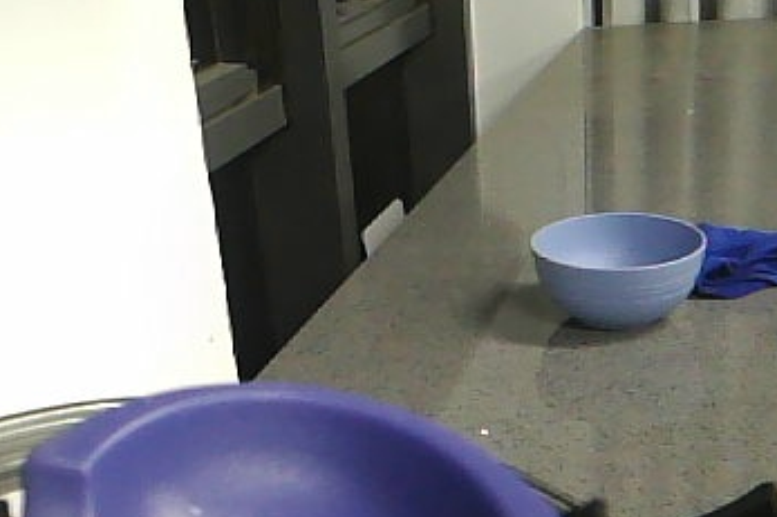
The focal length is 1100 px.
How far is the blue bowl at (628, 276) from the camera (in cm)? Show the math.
Actual size ≈ 12.7 cm
Opposite edges: (538, 270), (699, 270)
Apparent size = 699 − 538 = 161 px
Depth = focal length × actual size / apparent size = 1100 × 12.7 / 161 = 86.8 cm
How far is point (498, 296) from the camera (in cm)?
103.7
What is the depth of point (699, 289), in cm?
97.6
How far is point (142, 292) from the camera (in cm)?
76.6
